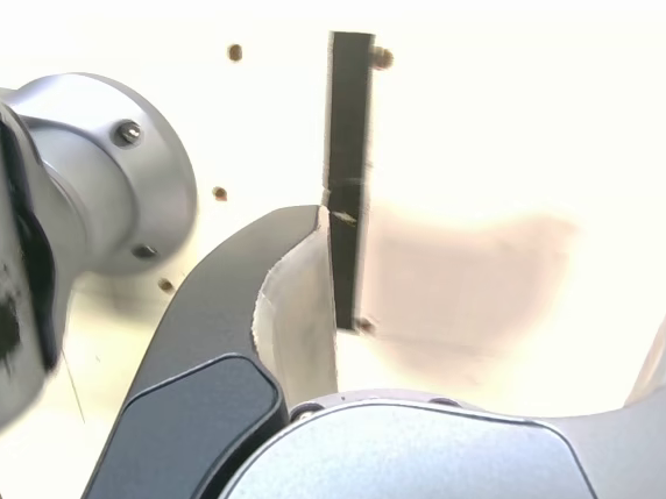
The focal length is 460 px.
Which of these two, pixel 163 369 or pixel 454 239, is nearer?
pixel 163 369

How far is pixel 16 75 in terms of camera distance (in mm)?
216

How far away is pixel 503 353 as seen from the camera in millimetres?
245

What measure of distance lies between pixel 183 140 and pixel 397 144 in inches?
4.02

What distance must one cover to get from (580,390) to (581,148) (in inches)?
5.30

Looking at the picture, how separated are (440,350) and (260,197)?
12.8cm

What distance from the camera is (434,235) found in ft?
0.723

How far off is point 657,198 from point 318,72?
155mm

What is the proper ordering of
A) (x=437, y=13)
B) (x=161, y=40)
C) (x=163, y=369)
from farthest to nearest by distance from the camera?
1. (x=161, y=40)
2. (x=437, y=13)
3. (x=163, y=369)

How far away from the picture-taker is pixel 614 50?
0.574ft

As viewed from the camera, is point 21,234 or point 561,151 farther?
point 561,151

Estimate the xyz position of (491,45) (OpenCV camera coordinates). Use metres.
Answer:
(0.063, -0.081, 0.180)

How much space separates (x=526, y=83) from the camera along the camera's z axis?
0.184m

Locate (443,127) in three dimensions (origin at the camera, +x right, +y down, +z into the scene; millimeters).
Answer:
(47, -53, 197)

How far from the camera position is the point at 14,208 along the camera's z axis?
0.493ft

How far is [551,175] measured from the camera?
7.84 inches

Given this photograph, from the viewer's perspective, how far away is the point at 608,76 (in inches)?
7.05

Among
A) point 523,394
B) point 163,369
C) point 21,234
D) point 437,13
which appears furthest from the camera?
point 523,394

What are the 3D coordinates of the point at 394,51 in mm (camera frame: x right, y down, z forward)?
(25, -81, 187)

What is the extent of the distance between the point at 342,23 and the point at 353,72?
1.9 centimetres

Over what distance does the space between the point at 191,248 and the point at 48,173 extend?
87 mm

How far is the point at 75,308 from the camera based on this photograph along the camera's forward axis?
11.02 inches
